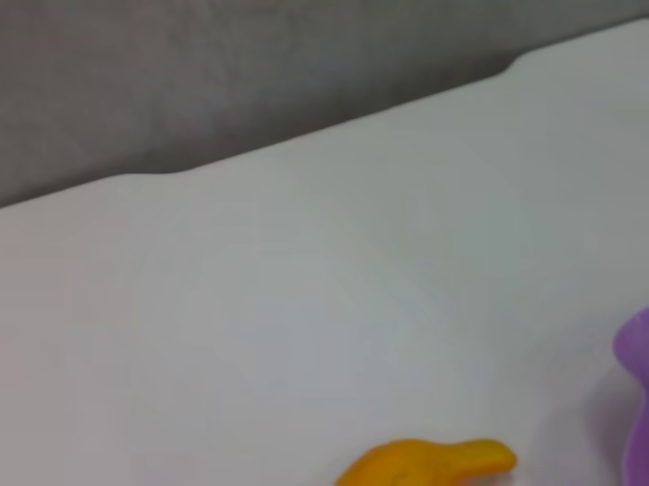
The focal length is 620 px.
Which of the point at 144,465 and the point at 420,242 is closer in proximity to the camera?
the point at 144,465

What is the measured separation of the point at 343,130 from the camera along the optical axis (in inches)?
19.55

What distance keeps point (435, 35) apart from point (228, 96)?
0.174 metres

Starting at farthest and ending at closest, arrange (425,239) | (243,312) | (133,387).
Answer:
(425,239)
(243,312)
(133,387)

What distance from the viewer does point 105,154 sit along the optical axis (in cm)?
45.0

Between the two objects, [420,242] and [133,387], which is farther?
[420,242]

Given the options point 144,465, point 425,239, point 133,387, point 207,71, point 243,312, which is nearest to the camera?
point 144,465

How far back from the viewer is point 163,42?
0.405 m

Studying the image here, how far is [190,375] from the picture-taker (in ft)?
1.058

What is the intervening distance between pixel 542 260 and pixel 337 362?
141 mm

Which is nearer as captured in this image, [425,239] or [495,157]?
[425,239]

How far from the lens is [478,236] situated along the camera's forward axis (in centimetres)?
38.7

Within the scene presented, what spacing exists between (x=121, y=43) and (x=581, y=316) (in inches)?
12.53

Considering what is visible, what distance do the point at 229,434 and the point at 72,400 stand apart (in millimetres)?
86

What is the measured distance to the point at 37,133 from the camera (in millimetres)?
414

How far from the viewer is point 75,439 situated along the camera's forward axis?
0.298 meters

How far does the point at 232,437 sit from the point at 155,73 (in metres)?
0.252

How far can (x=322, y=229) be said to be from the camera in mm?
405

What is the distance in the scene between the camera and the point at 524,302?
0.343 meters

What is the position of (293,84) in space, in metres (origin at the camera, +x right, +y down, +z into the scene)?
(-0.018, -0.123, 0.472)

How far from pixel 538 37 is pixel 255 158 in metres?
0.277

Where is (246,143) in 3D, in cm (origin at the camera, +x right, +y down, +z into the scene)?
(-5.7, -8.2, 49.4)

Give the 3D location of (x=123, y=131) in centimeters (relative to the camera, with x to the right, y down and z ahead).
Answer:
(-13.8, -8.1, 44.0)
